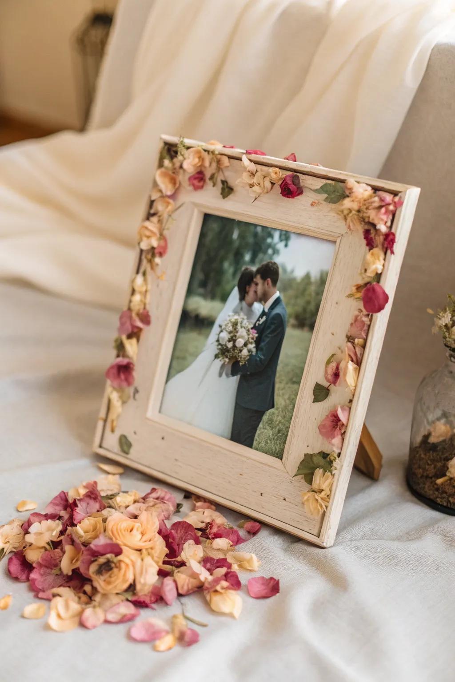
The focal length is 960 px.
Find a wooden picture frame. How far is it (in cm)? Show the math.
Pixel: (333, 323)
Opposite edges: (224, 504), (285, 160)
Size in pixels = sqrt((285 - 224)**2 + (504 - 160)**2) = 349 px
Physical size ~ 25.8 cm
Distance = focal length * physical size / size in pixels = 960 * 25.8 / 349 = 71.0 cm
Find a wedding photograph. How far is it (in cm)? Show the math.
Pixel: (245, 331)
Opposite edges: (223, 437), (266, 226)
Size in pixels = sqrt((266 - 223)**2 + (437 - 226)**2) = 215 px
Physical size ~ 16.1 cm
Distance = focal length * physical size / size in pixels = 960 * 16.1 / 215 = 71.9 cm
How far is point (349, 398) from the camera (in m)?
0.670
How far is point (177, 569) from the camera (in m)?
0.635
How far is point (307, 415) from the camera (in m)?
0.687
